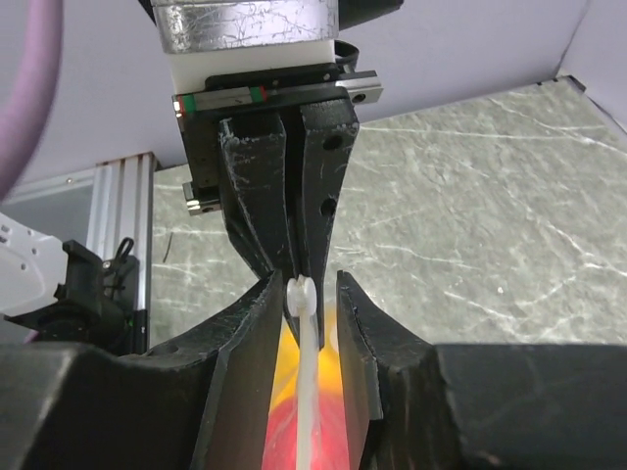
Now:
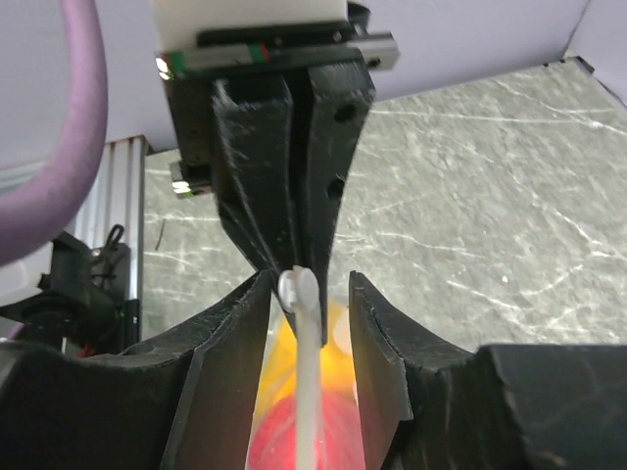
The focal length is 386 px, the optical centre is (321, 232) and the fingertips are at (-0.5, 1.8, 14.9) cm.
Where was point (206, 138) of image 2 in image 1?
[214, 164]
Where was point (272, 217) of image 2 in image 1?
[273, 233]
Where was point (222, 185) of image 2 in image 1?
[229, 204]
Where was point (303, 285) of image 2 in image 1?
[306, 291]
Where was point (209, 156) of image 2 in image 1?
[216, 179]
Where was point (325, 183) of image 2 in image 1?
[319, 202]
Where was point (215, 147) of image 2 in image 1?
[221, 172]
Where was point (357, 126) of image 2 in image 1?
[344, 153]
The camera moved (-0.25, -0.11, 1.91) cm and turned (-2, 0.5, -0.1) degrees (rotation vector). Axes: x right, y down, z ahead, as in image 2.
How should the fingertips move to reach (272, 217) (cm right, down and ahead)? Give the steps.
Same point in image 1: (273, 233)
Lens distortion: small
Corrected for the turn = (273, 233) rotated by (2, -0.5, 0.1) degrees = (270, 219)
Shift in x = 270 - 272 = -2 px, too small to triangulate
Depth by eye ≈ 14.6 cm
Right of the camera = (x - centre x) · depth / focal length = (272 - 321) · 14.6 / 386 = -1.9 cm
Down from the camera = (y - centre y) · depth / focal length = (217 - 232) · 14.6 / 386 = -0.6 cm
From the fingertips = (right, down, depth) - fingertips = (-1.9, -0.6, 14.6) - (-0.5, 1.8, 14.9) = (-1.4, -2.4, -0.3) cm
Would the fingertips close on that exact spot? no
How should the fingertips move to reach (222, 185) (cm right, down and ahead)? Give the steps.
Same point in image 1: (229, 204)
Lens distortion: small
Corrected for the turn = (229, 204) rotated by (2, -0.5, 0.1) degrees = (225, 190)
Shift in y = 190 - 185 = 5 px, too small to triangulate
Depth by eye ≈ 16.7 cm
Right of the camera = (x - centre x) · depth / focal length = (222 - 321) · 16.7 / 386 = -4.3 cm
Down from the camera = (y - centre y) · depth / focal length = (185 - 232) · 16.7 / 386 = -2.0 cm
From the fingertips = (right, down, depth) - fingertips = (-4.3, -2.0, 16.7) - (-0.5, 1.8, 14.9) = (-3.8, -3.8, 1.8) cm
Would the fingertips close on that exact spot? no
